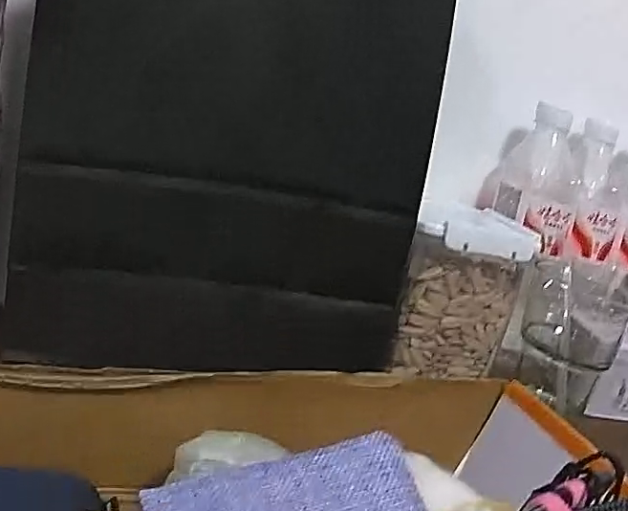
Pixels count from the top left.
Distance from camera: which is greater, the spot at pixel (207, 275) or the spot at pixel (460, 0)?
spot at pixel (460, 0)

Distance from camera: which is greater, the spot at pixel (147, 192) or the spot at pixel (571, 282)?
spot at pixel (571, 282)

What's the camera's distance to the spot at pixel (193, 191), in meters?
0.432

